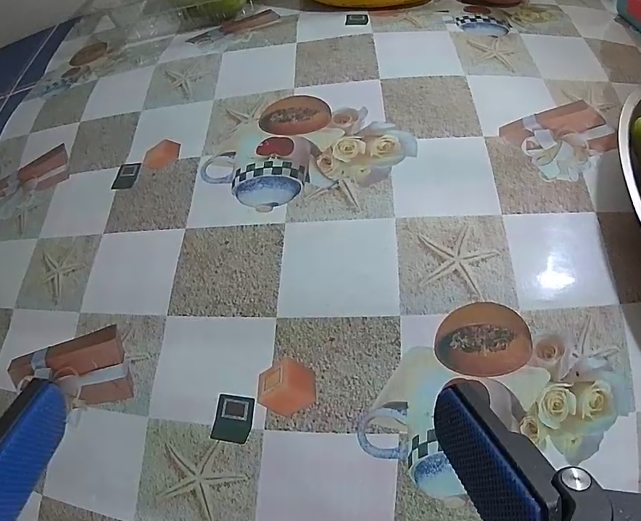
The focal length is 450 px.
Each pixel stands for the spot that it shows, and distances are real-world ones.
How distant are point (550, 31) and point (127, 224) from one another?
1.298ft

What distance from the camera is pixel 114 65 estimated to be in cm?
39.4

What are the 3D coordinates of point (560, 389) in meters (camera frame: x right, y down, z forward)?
(0.127, 0.066, 0.201)

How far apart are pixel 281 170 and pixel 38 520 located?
275 mm

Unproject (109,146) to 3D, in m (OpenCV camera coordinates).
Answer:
(-0.175, -0.096, 0.334)

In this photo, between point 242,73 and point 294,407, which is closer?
point 294,407

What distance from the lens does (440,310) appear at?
0.231 metres

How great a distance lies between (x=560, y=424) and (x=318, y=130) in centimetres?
24.2

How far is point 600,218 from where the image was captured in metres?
0.242

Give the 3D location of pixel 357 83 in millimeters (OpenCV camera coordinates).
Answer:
(32, -134, 321)

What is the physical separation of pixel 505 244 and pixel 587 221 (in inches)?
2.44

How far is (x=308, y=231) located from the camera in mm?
267

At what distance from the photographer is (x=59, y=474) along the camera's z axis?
208 millimetres

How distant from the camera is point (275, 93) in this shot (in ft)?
1.082

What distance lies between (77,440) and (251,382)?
0.371ft

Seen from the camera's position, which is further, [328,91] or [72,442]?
[328,91]

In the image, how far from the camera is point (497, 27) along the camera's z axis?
0.336m

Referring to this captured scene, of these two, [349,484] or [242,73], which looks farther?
[242,73]

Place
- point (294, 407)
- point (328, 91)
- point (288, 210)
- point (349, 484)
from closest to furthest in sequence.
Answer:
point (349, 484) → point (294, 407) → point (288, 210) → point (328, 91)

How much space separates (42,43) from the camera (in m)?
0.479

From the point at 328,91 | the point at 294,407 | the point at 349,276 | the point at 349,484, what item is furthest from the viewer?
the point at 328,91

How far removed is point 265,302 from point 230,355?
0.036 metres

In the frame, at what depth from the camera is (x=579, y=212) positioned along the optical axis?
0.246 m
